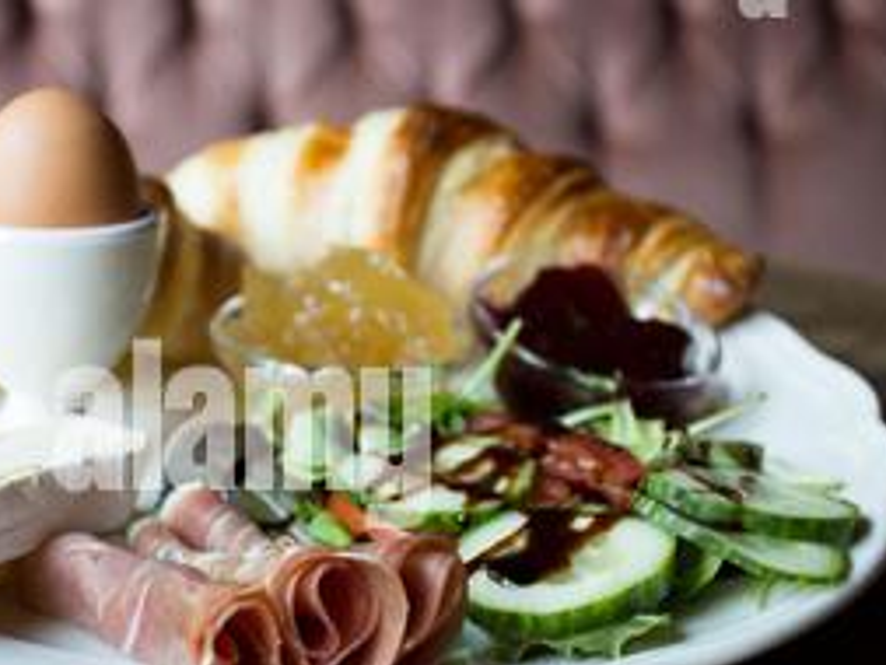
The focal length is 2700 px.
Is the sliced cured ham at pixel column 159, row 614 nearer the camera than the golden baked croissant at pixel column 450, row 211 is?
Yes.
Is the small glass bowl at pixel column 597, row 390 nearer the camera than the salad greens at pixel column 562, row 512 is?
No.
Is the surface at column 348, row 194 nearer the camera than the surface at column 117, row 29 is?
Yes.
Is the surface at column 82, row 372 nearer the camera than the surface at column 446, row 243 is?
Yes.
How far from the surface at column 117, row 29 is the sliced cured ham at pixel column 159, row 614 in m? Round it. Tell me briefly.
Just about 0.48 m.
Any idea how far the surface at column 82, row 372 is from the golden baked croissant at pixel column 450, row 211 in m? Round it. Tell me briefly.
That's roughly 0.16 m.
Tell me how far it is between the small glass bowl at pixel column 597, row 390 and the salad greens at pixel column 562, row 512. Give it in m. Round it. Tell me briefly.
Close to 0.12 m.
